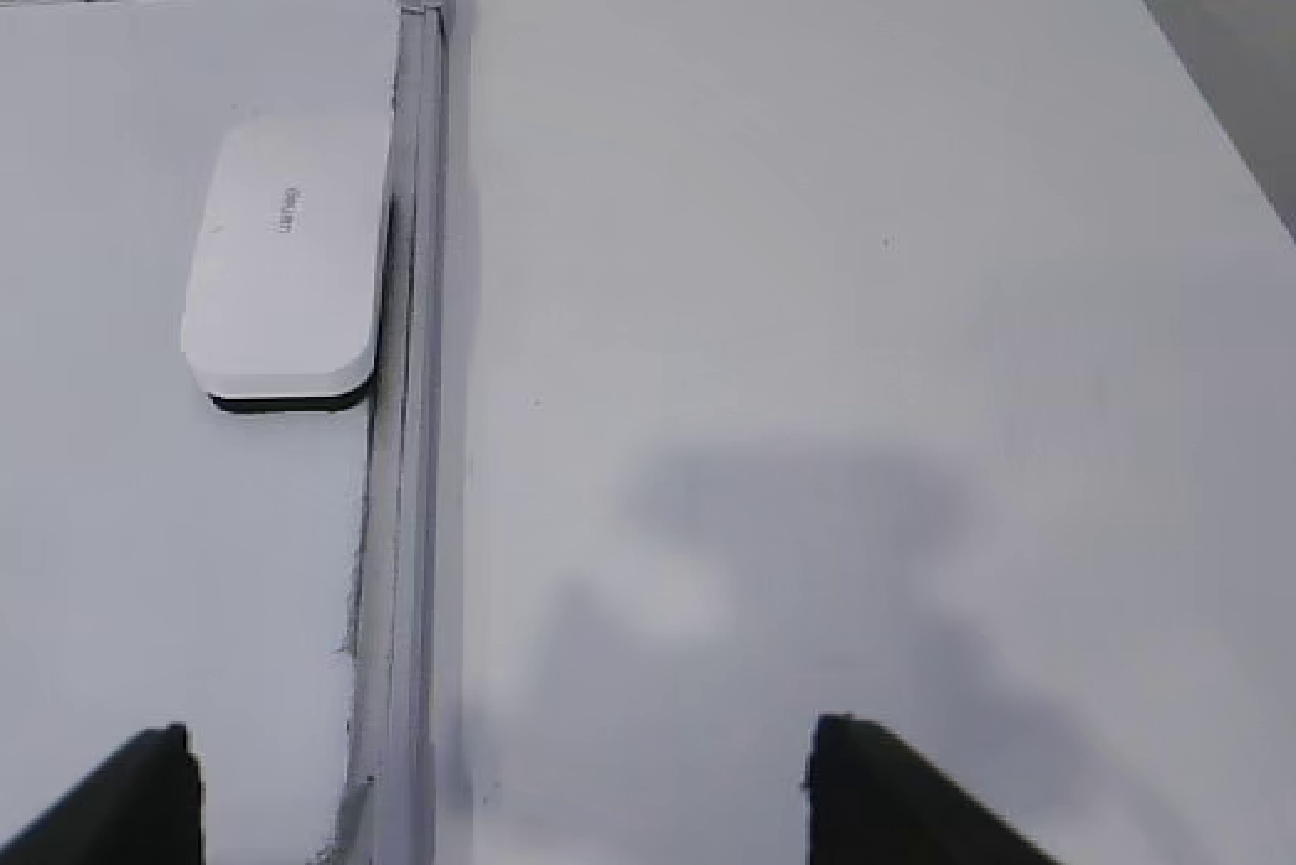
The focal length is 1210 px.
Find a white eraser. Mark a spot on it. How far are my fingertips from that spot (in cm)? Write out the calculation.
Where the fingertips would meet: at (497, 799), depth ≈ 12.1 cm
White eraser: at (286, 278), depth ≈ 39.7 cm
Forward = object depth − fingertip depth = 39.7 − 12.1 = 27.6 cm
Right of the fingertips ≈ -7.1 cm
Down from the fingertips ≈ -11.2 cm
Distance = √(forward² + right² + down²) = √(27.6² + (-7.1)² + (-11.2)²) = 30.6 cm
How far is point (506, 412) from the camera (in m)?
0.405
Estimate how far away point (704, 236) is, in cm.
45.2
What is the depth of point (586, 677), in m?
0.347
